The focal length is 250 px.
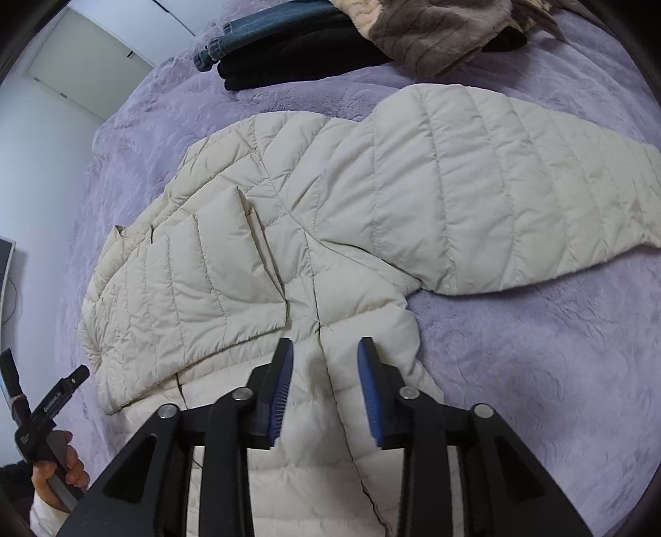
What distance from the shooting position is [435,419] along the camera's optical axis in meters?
0.06

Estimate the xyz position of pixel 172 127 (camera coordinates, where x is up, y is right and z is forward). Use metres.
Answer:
(0.296, -0.290, 0.356)

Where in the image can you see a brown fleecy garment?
(437,32)

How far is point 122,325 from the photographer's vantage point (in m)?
0.22

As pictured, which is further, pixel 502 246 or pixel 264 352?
pixel 264 352

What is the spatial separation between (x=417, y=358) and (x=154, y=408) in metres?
0.24

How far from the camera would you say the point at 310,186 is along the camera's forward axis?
0.17 meters

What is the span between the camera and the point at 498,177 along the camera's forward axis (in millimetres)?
121

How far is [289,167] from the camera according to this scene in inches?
7.50

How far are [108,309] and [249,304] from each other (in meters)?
0.24

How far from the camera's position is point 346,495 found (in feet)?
0.36

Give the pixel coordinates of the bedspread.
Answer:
(537, 371)

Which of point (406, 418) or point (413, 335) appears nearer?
point (406, 418)

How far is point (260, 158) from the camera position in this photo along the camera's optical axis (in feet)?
0.67

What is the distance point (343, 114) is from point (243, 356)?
0.757 ft

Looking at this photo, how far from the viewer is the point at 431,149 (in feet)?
0.45

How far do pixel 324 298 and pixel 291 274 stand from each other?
0.107ft

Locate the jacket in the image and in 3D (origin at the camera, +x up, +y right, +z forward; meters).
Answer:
[330,231], at (0.032, 0.004, 0.160)

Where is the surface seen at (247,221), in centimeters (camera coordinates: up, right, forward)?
(4.5, -5.6, 17.8)

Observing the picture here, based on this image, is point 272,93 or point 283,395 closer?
point 283,395
